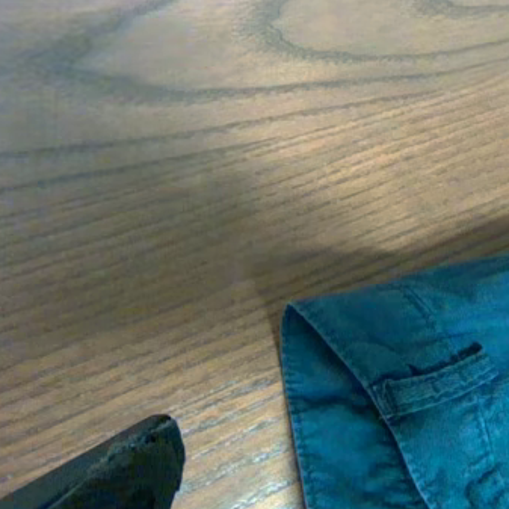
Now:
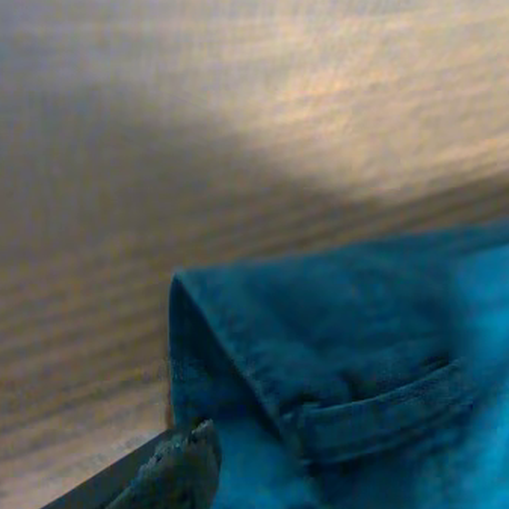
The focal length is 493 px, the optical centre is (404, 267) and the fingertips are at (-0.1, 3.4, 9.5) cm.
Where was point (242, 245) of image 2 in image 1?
[322, 283]
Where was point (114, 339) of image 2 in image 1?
[244, 353]
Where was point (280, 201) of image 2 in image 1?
[347, 249]
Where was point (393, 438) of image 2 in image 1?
[443, 398]
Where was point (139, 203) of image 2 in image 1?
[251, 258]
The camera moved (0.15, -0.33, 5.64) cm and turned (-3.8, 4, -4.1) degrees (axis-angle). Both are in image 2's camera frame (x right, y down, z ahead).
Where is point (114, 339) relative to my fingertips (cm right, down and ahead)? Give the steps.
In image 1: (244, 353)
Lens distortion: small
Corrected for the turn = (244, 353) rotated by (3.8, -4, 4.1) degrees = (202, 308)
Disparity in x = 202 - 114 = 88 px
Pixels from centre = 202 - 404 = -202 px
Depth = (focal length × move right - pixels from centre × move ahead) / disparity = (493 × 0.15 - (-202) × 5.64) / 88 = (73.95 - (-1139.28)) / 88 = 1213.23 / 88 = 13.8 cm
Right of the camera = (x - centre x) × depth / focal length = (114 - 404) × 13.8 / 493 = -8.1 cm
Down from the camera = (y - centre y) × depth / focal length = (339 - 267) × 13.8 / 493 = 2.0 cm
Offset = (right, down, depth) - fingertips = (-8.1, 2.0, 13.8) - (-0.1, 3.4, 9.5) = (-8.0, -1.4, 4.3) cm
Between the fingers? no
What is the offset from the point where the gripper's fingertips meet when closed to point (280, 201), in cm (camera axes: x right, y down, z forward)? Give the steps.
In image 1: (347, 249)
Lens distortion: small
Corrected for the turn = (347, 249) rotated by (3.8, -4, 4.1) degrees = (314, 210)
Disparity in x = 314 - 280 = 34 px
Pixels from centre = 314 - 404 = -90 px
Depth = (focal length × move right - pixels from centre × move ahead) / disparity = (493 × 0.15 - (-90) × 5.64) / 34 = (73.95 - (-507.6)) / 34 = 581.55 / 34 = 17.1 cm
Right of the camera = (x - centre x) × depth / focal length = (280 - 404) × 17.1 / 493 = -4.3 cm
Down from the camera = (y - centre y) × depth / focal length = (201 - 267) × 17.1 / 493 = -2.3 cm
Offset = (right, down, depth) - fingertips = (-4.3, -2.3, 17.1) - (-0.1, 3.4, 9.5) = (-4.2, -5.7, 7.6) cm
Between the fingers? no
